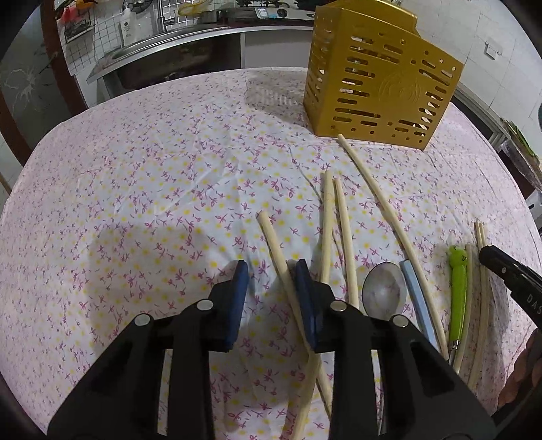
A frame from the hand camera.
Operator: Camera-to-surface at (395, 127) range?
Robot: 17.9 centimeters
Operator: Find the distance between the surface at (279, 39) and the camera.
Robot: 74.5 centimeters
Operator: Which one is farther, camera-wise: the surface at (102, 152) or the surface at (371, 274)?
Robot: The surface at (102, 152)
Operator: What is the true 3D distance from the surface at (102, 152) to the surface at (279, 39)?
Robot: 99.7 centimeters
